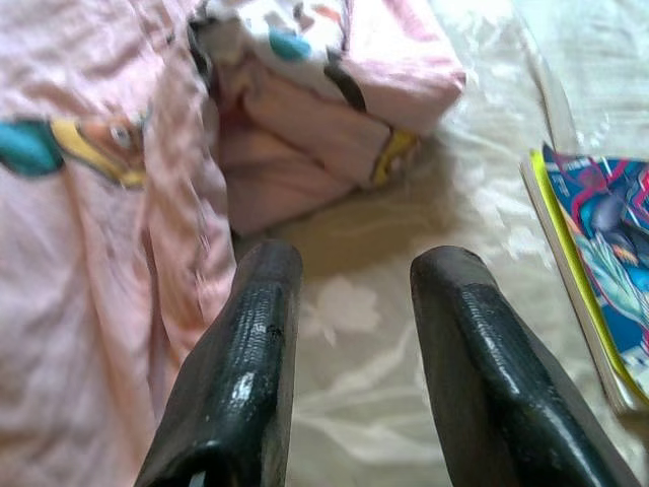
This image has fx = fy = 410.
Could you estimate how far the point at column 118, row 337 is from the camera? Reply in plain English.
The camera is separated from the point at column 118, row 337 by 8.2 in.
Depth of the point at column 190, row 306 from the viewer? Reply in plain English.
The camera depth at the point at column 190, row 306 is 8.4 in.
Taking 15 in as the threshold, is the point at column 270, row 87 beyond it from the camera? True or false?
false
Let me know whether the point at column 420, row 203 is farther from the camera than 20 in. True or false?
false
Estimate depth: the point at column 170, row 369. Reply in plain English.
The point at column 170, row 369 is at a depth of 8.3 in.
How far into the scene is the point at column 261, row 333, counting from the camera? Reply in plain English.
From the lens, the point at column 261, row 333 is about 2.4 in away.
